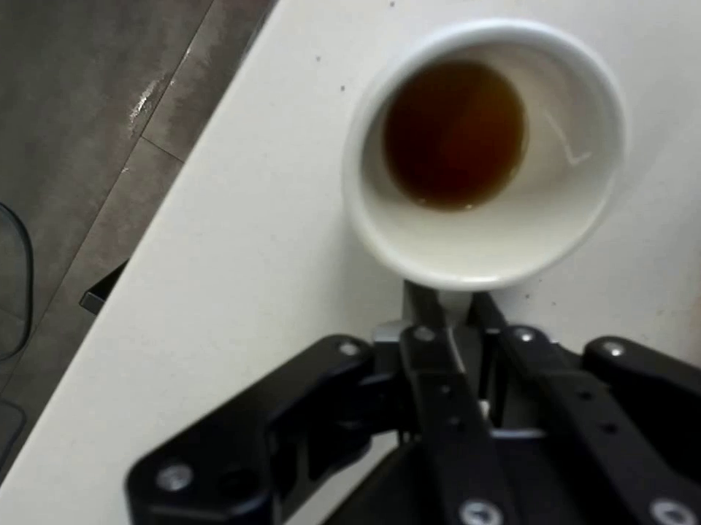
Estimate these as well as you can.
Query: Say how far the surface at 198,434 is from the handle @ 455,302.
Result: about 0.088 m
Query: Which sits closer to the camera, the handle @ 455,302 or the surface at 290,335, in this frame?
Result: the handle @ 455,302
Query: Which has the larger depth value, the surface at 198,434 or the surface at 518,200?
Result: the surface at 518,200
Query: How far into the scene is the surface at 88,240, counting from the camera?
Result: about 1.037 m
Query: How long would a straight line from the surface at 21,214 to the surface at 290,238 be?
Result: about 1.042 m
Query: Distance of the surface at 21,214 from the lens?
Result: about 1.017 m
